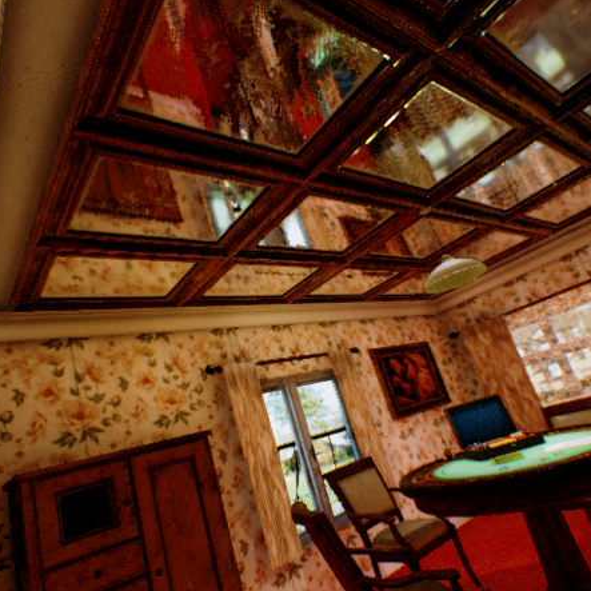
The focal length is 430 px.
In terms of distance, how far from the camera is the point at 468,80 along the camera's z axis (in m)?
2.36

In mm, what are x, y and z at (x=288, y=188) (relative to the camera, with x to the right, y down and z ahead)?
(-52, -687, 2807)

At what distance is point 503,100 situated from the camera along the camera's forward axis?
2.61m

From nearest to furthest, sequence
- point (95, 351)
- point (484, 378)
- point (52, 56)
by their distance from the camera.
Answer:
point (52, 56) < point (95, 351) < point (484, 378)

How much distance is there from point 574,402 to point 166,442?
12.4 feet

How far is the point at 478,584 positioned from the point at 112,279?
12.8 feet

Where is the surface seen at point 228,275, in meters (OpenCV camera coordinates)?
(-0.62, -0.18, 3.88)

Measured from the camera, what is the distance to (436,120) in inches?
105

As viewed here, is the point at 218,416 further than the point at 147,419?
Yes

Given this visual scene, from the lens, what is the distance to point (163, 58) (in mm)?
1713

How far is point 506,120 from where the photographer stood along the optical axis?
287 cm

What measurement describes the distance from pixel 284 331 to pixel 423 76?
11.0 feet

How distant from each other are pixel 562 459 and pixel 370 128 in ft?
6.99

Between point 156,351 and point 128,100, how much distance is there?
8.65 ft

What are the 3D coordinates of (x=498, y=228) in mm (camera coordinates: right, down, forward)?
(2198, -717, 4844)

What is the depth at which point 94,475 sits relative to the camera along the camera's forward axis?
103 inches

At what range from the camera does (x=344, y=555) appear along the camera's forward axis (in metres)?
2.04

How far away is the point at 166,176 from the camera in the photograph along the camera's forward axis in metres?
2.37

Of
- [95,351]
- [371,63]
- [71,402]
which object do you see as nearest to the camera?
[371,63]

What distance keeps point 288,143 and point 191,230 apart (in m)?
0.95

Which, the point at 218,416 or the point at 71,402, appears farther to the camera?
the point at 218,416

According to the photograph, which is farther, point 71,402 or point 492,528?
point 492,528

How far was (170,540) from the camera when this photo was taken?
2.75m
